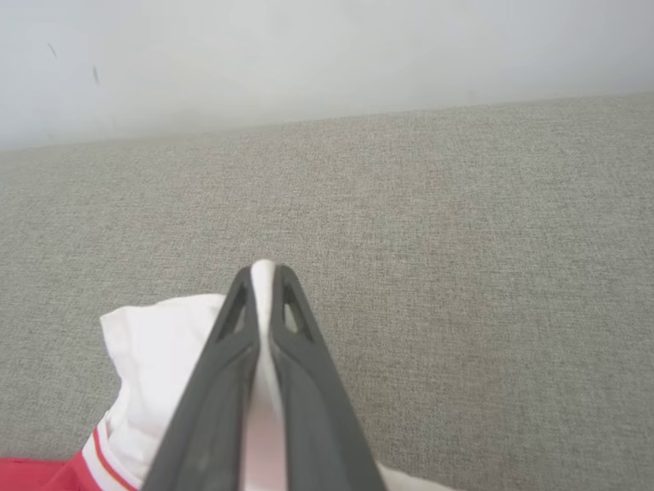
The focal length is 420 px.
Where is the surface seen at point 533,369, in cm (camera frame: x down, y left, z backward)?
(4.3, -7.1, -15.2)

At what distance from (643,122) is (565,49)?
155 millimetres

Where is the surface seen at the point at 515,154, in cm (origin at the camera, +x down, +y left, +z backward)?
(-4.5, -9.3, -22.2)

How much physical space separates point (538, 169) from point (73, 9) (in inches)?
15.80

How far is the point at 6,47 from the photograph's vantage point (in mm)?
396

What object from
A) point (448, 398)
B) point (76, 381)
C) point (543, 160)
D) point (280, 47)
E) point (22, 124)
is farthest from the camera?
point (22, 124)

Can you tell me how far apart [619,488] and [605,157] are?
0.488 feet

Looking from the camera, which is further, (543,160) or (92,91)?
(92,91)

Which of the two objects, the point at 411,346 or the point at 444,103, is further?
the point at 444,103

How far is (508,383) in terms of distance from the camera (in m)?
0.15

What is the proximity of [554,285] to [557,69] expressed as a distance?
0.27 meters

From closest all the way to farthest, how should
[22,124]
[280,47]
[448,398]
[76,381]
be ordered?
[448,398]
[76,381]
[280,47]
[22,124]

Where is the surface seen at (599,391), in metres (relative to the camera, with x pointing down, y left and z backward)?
(0.048, -0.089, -0.145)

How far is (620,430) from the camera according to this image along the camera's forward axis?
0.14 metres

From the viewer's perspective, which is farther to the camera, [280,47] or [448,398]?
[280,47]

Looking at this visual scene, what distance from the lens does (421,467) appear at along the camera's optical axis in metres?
0.14

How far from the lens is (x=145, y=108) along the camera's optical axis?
43.5cm

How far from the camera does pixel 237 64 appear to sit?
1.269 ft

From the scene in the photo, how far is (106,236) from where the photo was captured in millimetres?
234

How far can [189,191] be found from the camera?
0.810 feet

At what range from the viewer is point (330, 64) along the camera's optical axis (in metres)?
0.38

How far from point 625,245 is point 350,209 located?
0.11 metres

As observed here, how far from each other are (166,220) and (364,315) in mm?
129
